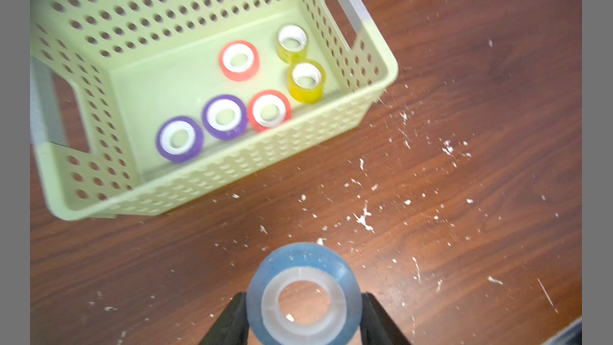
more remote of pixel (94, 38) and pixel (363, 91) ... Pixel (94, 38)
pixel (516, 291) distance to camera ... 225 mm
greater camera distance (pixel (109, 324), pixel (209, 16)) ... Pixel (209, 16)
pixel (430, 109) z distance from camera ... 265 mm
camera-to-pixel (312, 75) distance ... 256 mm
